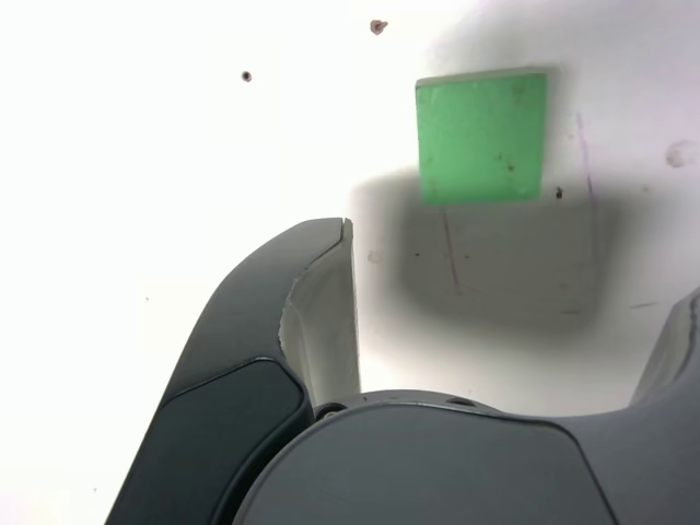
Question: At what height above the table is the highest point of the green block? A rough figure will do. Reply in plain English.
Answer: It reaches 4 centimetres.

